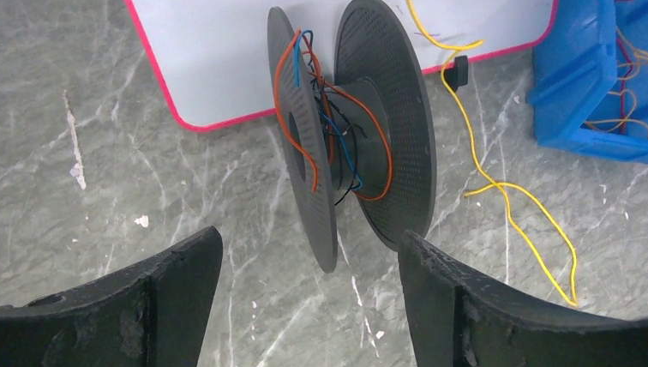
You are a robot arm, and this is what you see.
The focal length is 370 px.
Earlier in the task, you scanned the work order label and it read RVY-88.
[request] From the camera's point of view, how much farther is point x=645, y=299 than point x=373, y=66 (centimetres)? A rough figure will do. Reply in plain English.
[reply] The gap is 15 cm.
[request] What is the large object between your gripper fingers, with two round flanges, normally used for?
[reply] It is a spool, used for winding and storing cable or similar material.
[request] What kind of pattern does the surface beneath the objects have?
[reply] Grey marbled pattern with pale veins
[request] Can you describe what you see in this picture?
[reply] Two dark gripper fingers point toward a dark grey spool holding several coloured wires, on a grey marbled surface with a yellow cable, a blue bin and a white panel with a pink edge nearby.
[request] Between the blue bin near x=579, y=80 and point x=117, y=273, what's the distance (centimetres)? A rough figure will do. Reply in plain English.
[reply] roughly 43 cm
[request] Would you say the blue bin near x=579, y=80 sits under 80 cm away from the camera?
[reply] yes
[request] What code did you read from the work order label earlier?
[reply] RVY-88
